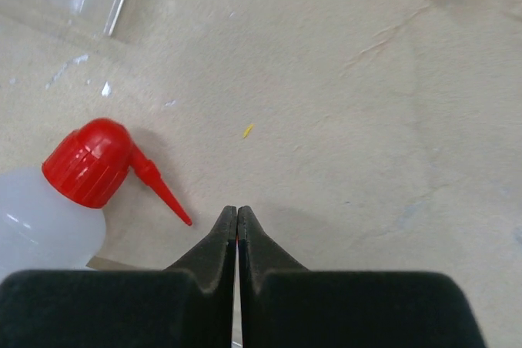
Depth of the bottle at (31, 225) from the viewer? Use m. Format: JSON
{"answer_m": 0.144}

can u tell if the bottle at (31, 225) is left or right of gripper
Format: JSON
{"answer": "left"}

